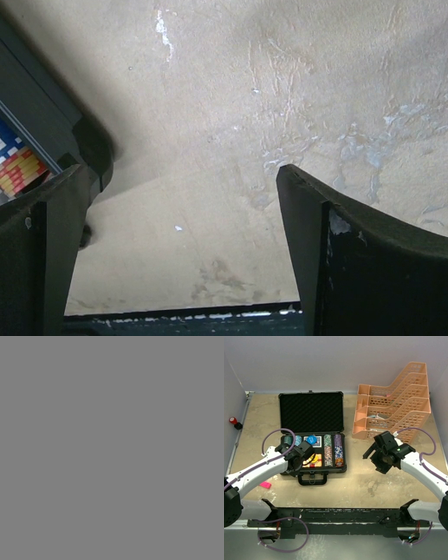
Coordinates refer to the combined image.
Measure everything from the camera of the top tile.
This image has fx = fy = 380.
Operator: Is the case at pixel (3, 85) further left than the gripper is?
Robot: yes
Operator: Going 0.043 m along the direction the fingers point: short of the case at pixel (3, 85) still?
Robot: yes
